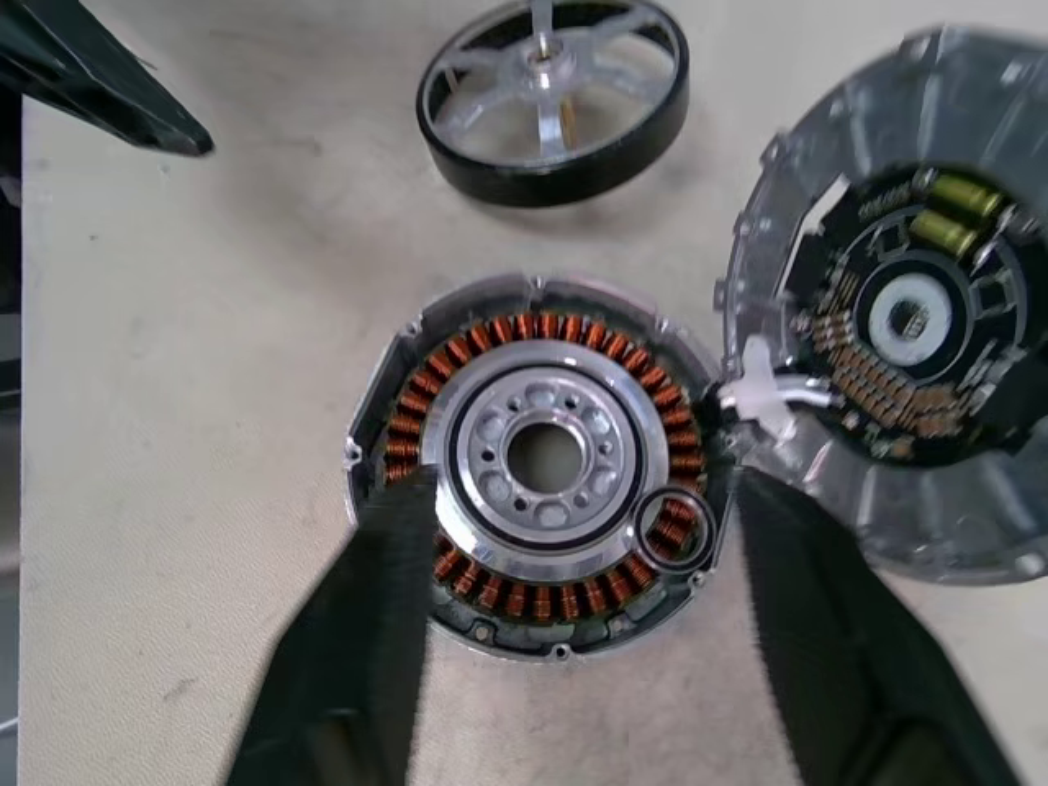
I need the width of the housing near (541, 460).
Approximately 0.085 meters.
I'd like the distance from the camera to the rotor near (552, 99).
Approximately 0.183 meters.
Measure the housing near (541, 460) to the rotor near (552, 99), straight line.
Approximately 0.103 meters.
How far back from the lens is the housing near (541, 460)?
Approximately 0.154 meters.
